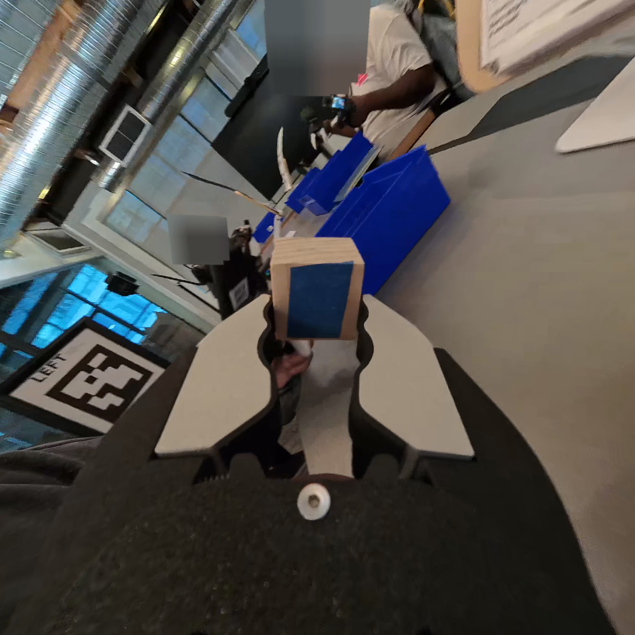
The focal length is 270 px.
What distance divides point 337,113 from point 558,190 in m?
0.898

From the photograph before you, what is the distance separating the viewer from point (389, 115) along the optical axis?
1115 millimetres

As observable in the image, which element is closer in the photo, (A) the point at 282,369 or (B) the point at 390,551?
(B) the point at 390,551

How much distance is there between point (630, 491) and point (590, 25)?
31.6 centimetres

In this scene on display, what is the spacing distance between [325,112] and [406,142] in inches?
16.10

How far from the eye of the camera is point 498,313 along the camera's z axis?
0.852 ft

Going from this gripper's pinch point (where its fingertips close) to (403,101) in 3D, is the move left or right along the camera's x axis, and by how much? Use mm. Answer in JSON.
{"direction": "right", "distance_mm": 333}

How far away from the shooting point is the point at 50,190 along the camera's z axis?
12.571 ft

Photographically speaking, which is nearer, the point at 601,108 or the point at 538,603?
the point at 538,603

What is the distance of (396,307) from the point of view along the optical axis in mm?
389

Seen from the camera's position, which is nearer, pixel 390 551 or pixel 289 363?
pixel 390 551

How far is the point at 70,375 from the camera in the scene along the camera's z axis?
615 millimetres

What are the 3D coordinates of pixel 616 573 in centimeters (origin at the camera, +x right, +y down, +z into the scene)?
(14.5, 12.4, 12.9)

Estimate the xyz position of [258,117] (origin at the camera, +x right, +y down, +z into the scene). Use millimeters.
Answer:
(-764, -2578, 3430)

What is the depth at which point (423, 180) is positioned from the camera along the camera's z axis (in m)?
0.412

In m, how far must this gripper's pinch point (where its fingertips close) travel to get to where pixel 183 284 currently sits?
5.393

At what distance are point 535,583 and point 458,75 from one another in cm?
149.3

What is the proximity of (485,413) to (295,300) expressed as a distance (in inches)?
3.08

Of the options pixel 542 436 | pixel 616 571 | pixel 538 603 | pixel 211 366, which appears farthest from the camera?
pixel 542 436

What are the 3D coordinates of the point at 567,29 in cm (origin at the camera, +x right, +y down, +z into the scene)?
(19.3, -22.2, 20.6)

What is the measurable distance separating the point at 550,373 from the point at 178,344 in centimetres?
516.3

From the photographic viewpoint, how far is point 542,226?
0.280 meters

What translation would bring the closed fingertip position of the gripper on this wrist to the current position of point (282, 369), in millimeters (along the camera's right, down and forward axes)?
(-48, 82, 223)

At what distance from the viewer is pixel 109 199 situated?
4.282 m

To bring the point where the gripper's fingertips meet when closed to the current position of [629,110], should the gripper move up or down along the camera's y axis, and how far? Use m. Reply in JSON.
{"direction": "up", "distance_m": 0.205}

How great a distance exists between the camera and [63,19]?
2497 millimetres

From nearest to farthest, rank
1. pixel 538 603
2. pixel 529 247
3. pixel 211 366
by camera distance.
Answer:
pixel 538 603, pixel 211 366, pixel 529 247
